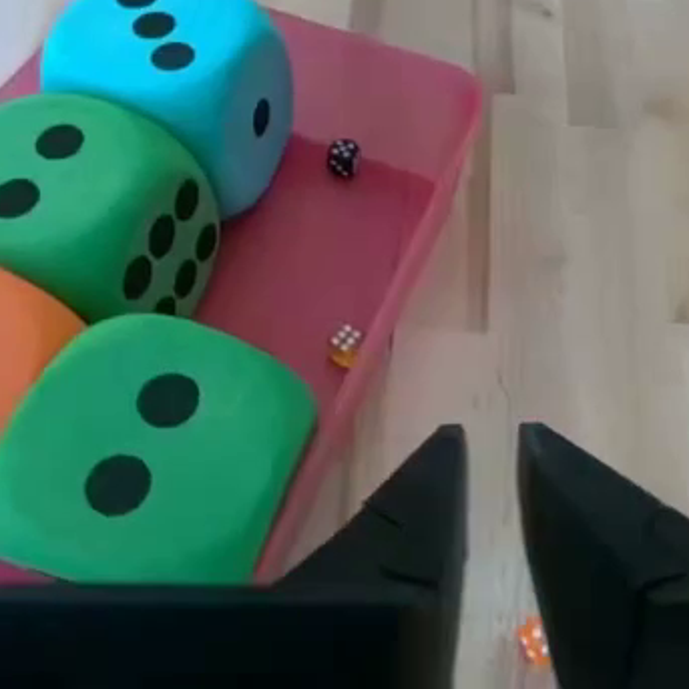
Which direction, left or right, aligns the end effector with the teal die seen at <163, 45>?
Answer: left
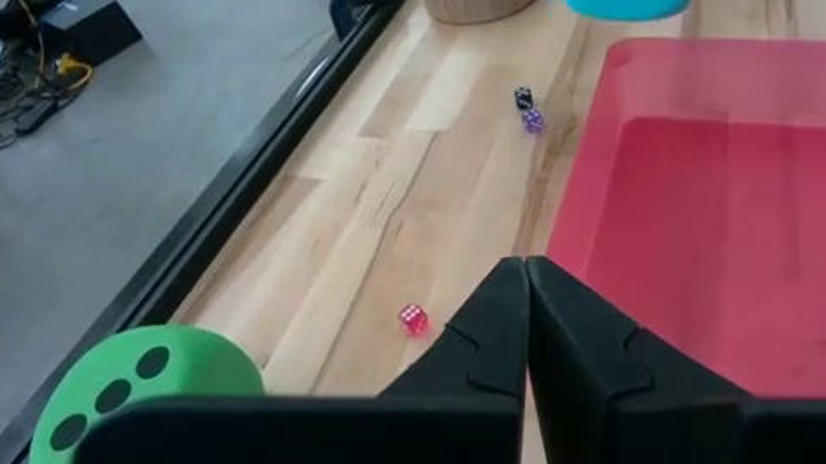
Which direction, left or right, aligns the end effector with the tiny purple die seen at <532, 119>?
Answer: right
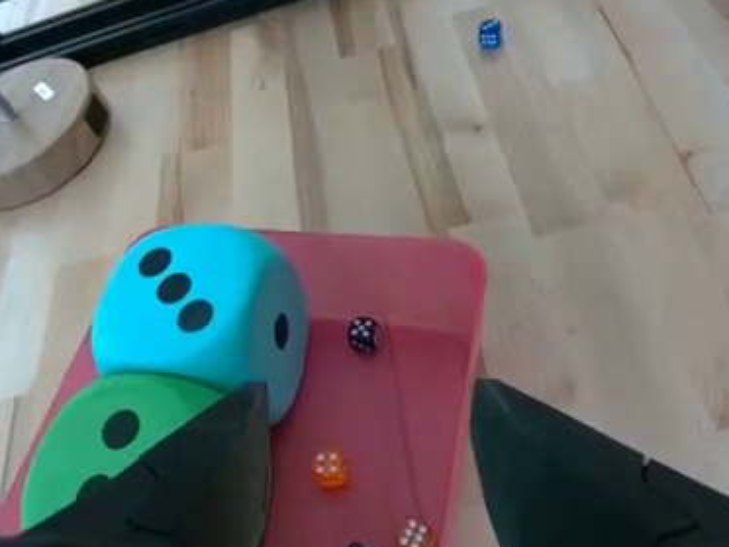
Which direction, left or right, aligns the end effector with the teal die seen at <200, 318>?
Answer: left
